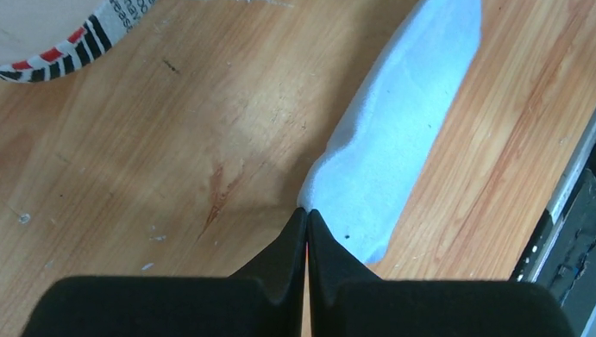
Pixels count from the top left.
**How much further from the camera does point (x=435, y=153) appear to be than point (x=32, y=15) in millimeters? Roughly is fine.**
114 millimeters

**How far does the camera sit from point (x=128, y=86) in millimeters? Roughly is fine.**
121 millimeters

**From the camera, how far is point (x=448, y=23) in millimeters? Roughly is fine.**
171 millimeters

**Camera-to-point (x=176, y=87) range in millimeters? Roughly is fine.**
127 millimeters

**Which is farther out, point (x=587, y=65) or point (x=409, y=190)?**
Point (x=587, y=65)

